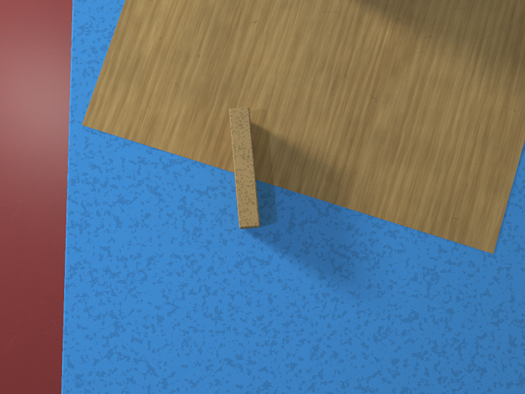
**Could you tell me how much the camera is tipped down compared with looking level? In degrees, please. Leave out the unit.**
85

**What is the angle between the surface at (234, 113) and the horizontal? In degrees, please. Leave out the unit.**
1

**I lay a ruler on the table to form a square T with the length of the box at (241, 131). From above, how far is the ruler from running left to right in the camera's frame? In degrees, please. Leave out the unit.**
2

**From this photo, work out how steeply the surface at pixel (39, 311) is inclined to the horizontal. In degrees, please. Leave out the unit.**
0

